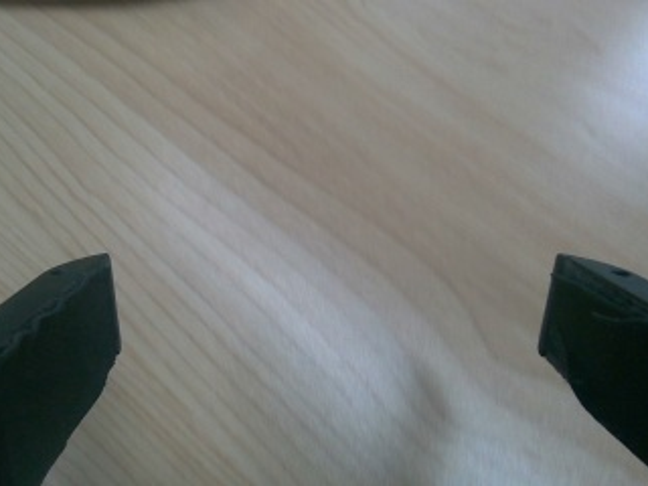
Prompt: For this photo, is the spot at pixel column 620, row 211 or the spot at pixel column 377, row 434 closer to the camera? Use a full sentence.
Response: Between the spot at pixel column 620, row 211 and the spot at pixel column 377, row 434, the one more in the foreground is the spot at pixel column 377, row 434.

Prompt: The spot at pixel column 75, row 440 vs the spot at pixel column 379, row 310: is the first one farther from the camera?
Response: No

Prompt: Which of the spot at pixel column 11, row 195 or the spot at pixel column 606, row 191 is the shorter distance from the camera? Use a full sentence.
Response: Measured from the camera, the closer of the spot at pixel column 11, row 195 and the spot at pixel column 606, row 191 is the spot at pixel column 11, row 195.

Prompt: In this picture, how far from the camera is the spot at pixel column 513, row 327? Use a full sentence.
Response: The distance from the camera to the spot at pixel column 513, row 327 is 14.4 cm.

